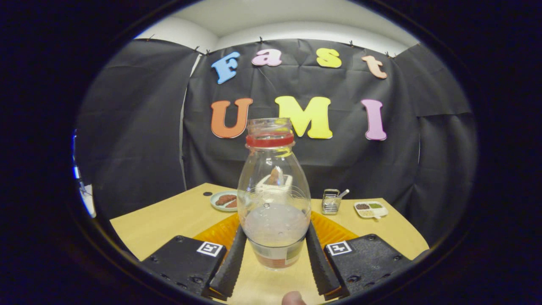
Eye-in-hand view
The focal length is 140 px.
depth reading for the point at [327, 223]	10.6 cm
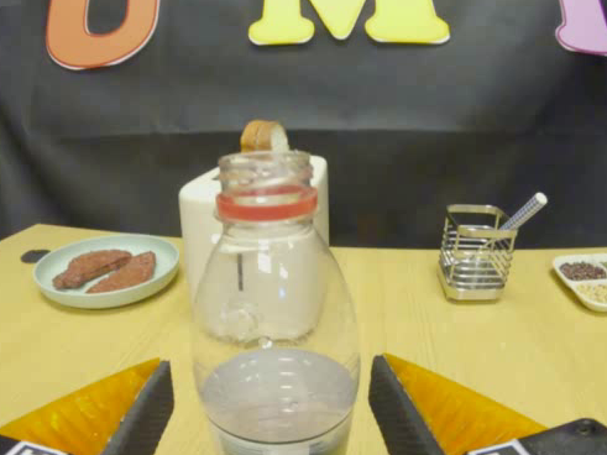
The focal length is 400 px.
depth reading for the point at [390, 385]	13.1 cm
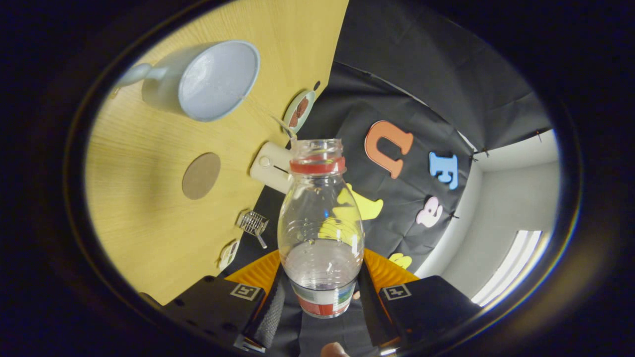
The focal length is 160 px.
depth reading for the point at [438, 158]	95.9 cm
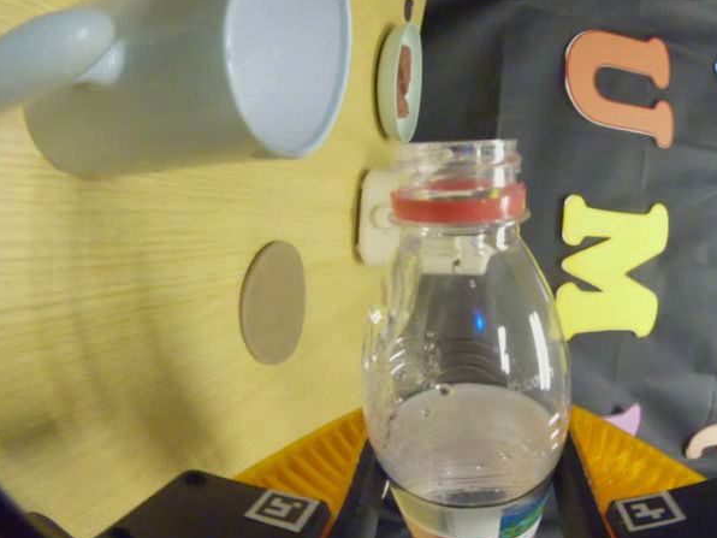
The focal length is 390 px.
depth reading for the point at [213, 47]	6.9 cm
